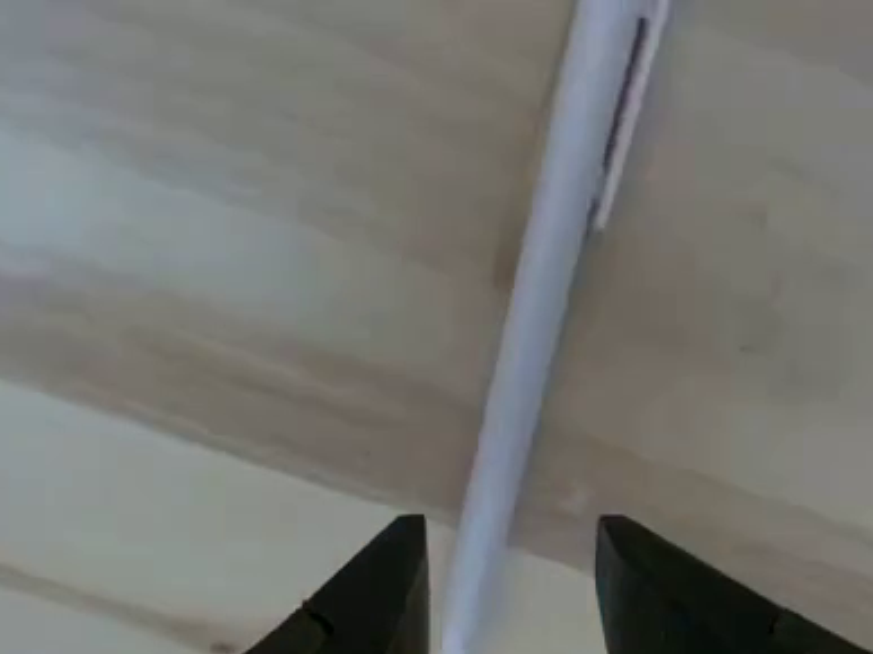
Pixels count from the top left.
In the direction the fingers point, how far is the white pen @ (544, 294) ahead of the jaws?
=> Roughly 3.0 centimetres
